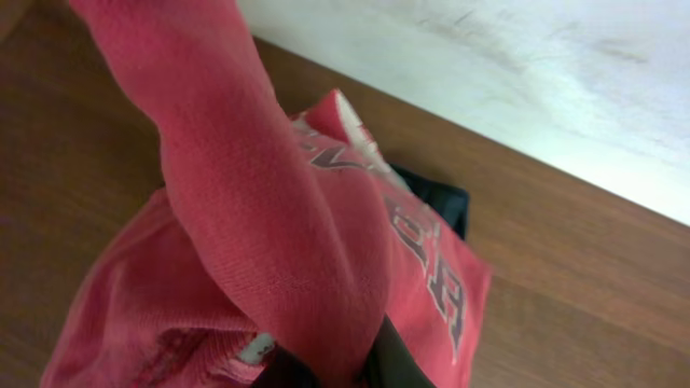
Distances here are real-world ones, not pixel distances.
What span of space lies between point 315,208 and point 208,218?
1.01 inches

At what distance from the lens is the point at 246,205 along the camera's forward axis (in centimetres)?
8.2

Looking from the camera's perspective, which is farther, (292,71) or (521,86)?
(292,71)

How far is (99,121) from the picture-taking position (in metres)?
0.359

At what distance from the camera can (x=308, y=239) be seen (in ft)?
0.268

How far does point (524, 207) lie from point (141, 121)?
43.3 cm

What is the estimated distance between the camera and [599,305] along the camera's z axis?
1.285 ft

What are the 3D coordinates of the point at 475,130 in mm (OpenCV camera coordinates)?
(153, -76, 415)

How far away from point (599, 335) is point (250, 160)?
458 mm

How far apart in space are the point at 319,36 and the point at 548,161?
0.301 meters

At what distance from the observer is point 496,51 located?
0.963 feet

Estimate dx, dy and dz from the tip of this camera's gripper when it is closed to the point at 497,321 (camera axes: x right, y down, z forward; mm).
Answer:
(162, 102, 277)

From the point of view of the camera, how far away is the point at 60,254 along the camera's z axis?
32.8cm

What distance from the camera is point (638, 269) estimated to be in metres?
0.408

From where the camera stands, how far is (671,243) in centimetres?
42.1

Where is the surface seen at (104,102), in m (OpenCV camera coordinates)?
(-0.255, -0.097, 0.364)

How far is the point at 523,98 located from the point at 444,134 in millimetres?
97

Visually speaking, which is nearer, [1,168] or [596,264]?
[1,168]

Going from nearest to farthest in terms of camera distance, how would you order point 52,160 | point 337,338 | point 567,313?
point 337,338
point 52,160
point 567,313

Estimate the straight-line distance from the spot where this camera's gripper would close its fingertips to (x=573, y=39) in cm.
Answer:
27.5

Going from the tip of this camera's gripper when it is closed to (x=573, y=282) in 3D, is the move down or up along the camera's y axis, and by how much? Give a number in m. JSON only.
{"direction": "down", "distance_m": 0.066}

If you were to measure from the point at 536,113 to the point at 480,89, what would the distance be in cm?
6.1

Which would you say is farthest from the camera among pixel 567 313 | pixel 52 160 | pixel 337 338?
pixel 567 313

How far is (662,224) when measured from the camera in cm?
42.5

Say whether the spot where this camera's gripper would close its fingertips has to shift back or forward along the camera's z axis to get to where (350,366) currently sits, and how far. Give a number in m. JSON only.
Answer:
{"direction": "back", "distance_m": 0.023}

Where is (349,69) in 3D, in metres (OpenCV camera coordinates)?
(0.004, -0.143, 0.397)

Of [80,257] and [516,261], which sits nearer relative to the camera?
[80,257]
